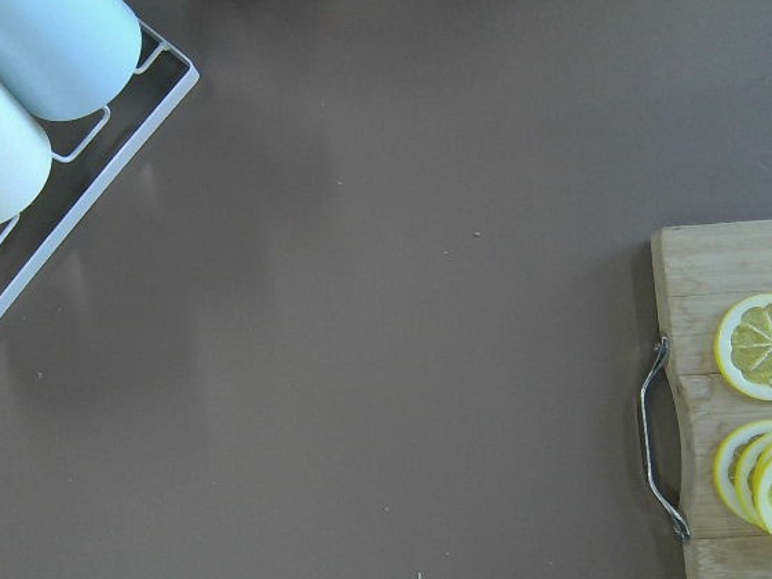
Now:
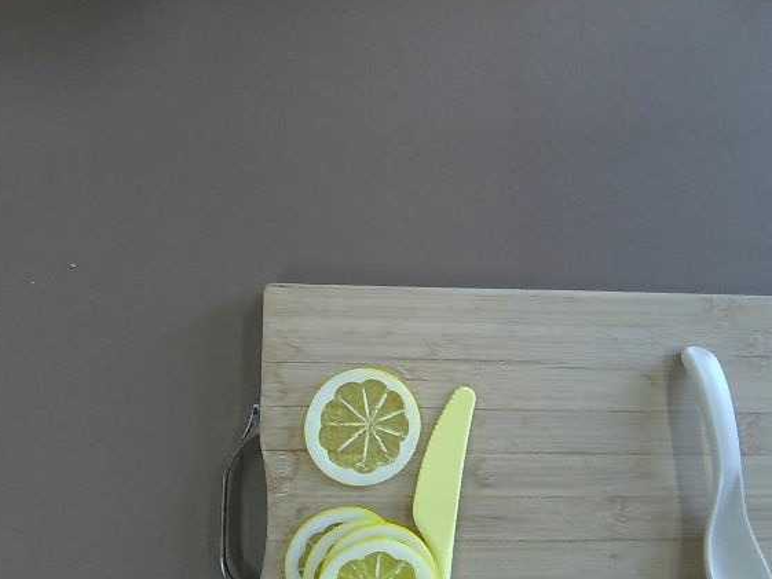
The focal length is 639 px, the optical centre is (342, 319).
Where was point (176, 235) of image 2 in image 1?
[562, 199]
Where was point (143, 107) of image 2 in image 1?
[518, 94]
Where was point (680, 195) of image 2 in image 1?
out of view
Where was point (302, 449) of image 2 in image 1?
[714, 371]
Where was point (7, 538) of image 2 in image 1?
[451, 469]
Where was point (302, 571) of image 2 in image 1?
[733, 479]
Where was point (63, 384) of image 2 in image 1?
[482, 335]
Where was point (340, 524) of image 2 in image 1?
[763, 435]
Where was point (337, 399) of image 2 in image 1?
[744, 324]
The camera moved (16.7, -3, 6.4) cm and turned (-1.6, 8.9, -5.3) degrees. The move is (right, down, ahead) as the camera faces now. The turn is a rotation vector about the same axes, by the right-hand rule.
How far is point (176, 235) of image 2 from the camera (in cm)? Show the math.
Match in image 1: (562, 199)
Lens distortion: small
Corrected for the turn = (562, 199) rotated by (1.6, -8.9, 5.3) degrees = (467, 201)
Parallax in x = 467 - 176 = 291 px
Pixels from centre = 467 - 342 = 125 px
Depth = (focal length * move right - pixels from centre * move ahead) / parallax = (639 * 16.7 - 125 * 6.4) / 291 = (10671.3 - 800) / 291 = 9871.3 / 291 = 33.9 cm
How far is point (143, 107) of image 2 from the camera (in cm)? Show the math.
Match in image 1: (518, 94)
Lens distortion: small
Corrected for the turn = (518, 94) rotated by (1.6, -8.9, 5.3) degrees = (436, 94)
Parallax in x = 436 - 143 = 293 px
Pixels from centre = 436 - 342 = 94 px
Depth = (focal length * move right - pixels from centre * move ahead) / parallax = (639 * 16.7 - 94 * 6.4) / 293 = (10671.3 - 601.6) / 293 = 10069.7 / 293 = 34.4 cm
